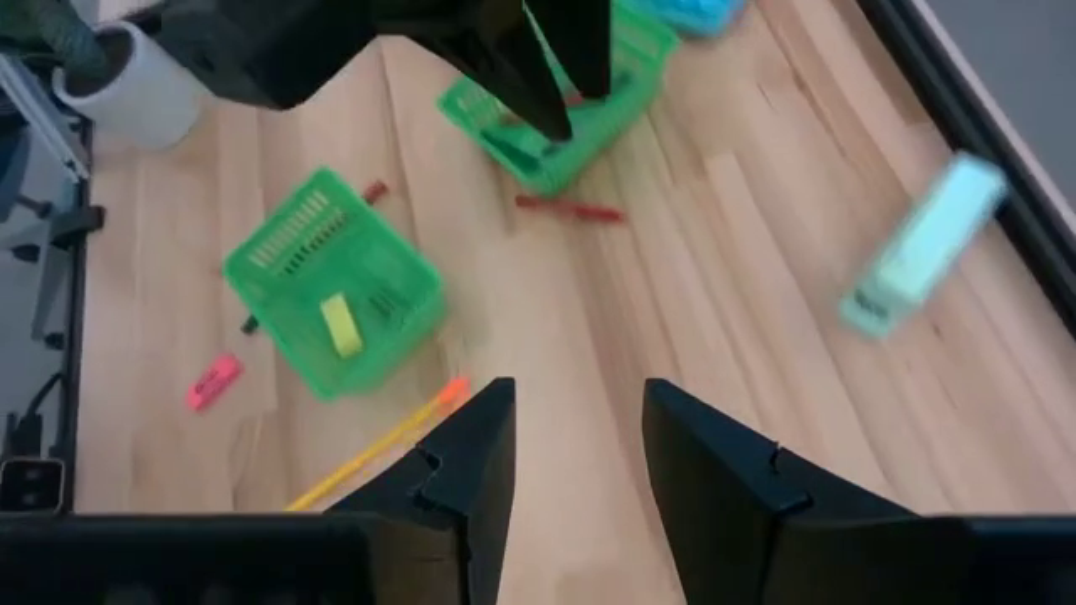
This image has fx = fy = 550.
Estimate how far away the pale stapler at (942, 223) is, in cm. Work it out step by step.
Real size ≈ 12.6 cm
Endpoints: (859, 330), (990, 164)
Size in pixels = √((990 − 859)² + (330 − 164)²) = 211 px
Depth = focal length × real size / size in pixels = 550 × 12.6 / 211 = 32.8 cm
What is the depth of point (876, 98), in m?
0.40
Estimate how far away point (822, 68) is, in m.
0.41
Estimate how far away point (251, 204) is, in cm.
50.0
